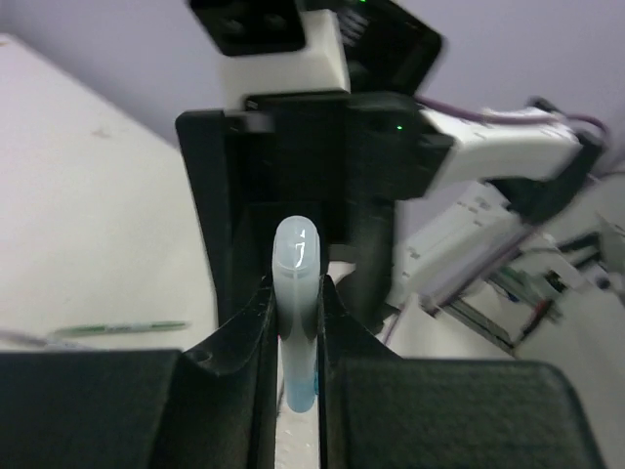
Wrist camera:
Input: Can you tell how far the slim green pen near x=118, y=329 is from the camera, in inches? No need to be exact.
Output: 17 inches
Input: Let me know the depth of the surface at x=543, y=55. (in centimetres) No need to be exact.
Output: 61 centimetres
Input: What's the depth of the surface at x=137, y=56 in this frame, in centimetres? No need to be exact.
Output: 71 centimetres
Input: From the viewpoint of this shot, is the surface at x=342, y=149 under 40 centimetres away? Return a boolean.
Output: true
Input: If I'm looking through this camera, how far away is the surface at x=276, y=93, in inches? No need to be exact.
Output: 7 inches
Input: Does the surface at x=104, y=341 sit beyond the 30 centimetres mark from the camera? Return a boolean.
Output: true
